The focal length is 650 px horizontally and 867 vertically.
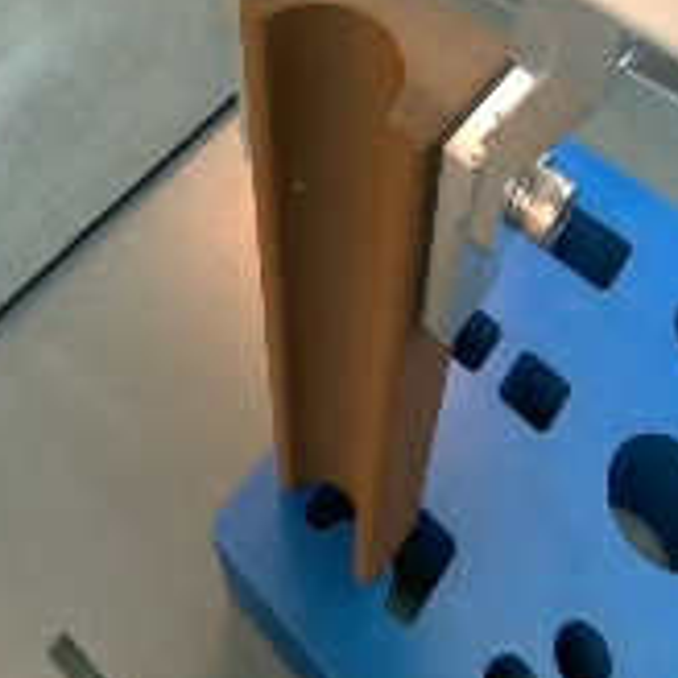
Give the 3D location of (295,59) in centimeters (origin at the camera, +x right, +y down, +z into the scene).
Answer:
(-0.8, -4.1, 12.6)

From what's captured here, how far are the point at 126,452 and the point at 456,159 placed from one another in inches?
9.45

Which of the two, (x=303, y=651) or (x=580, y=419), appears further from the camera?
(x=580, y=419)

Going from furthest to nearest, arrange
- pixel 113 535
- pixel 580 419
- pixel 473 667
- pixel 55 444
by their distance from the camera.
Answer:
1. pixel 55 444
2. pixel 113 535
3. pixel 580 419
4. pixel 473 667

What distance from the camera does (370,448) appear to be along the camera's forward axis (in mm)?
163

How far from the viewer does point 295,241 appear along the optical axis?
0.154 m

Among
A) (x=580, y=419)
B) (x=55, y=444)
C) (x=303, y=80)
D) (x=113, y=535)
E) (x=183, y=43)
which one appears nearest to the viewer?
(x=303, y=80)

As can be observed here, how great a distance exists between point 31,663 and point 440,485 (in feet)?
0.575

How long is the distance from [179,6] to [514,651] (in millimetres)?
333

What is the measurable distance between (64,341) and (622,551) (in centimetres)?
26.9

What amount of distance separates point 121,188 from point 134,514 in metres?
0.153

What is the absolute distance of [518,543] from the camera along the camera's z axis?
0.229m

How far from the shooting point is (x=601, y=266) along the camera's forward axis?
0.315 meters

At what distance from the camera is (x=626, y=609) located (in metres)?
0.218

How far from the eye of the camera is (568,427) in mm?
250

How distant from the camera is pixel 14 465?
300 millimetres

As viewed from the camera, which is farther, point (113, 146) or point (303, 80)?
point (113, 146)

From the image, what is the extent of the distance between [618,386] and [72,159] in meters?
0.293

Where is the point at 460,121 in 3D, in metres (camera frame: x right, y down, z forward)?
(0.020, -0.027, 0.105)

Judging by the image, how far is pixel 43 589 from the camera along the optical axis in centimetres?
27.3

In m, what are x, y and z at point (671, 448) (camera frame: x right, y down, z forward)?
(0.129, 0.032, 0.251)

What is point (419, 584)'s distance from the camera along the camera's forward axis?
0.269 metres

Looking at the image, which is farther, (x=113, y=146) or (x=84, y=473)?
(x=113, y=146)
